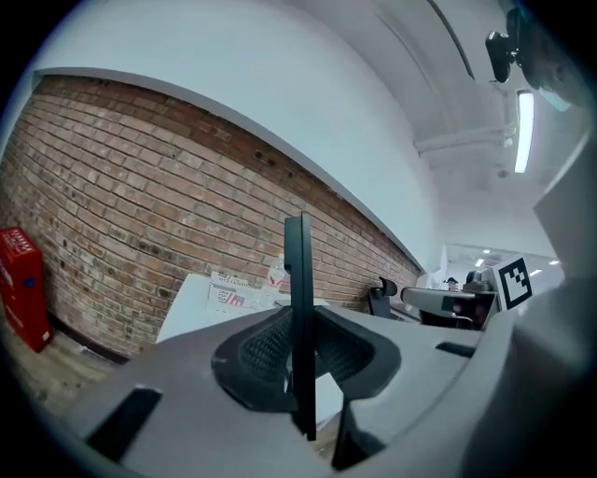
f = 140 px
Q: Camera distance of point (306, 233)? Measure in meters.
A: Roughly 0.112m.
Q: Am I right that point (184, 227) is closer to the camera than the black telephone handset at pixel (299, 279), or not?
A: Nope.
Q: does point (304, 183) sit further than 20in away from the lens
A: Yep.
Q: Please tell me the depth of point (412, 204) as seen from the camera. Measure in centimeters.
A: Roughly 128.8cm.
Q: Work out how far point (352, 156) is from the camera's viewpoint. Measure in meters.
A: Roughly 0.740m.
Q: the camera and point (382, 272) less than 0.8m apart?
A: Nope.
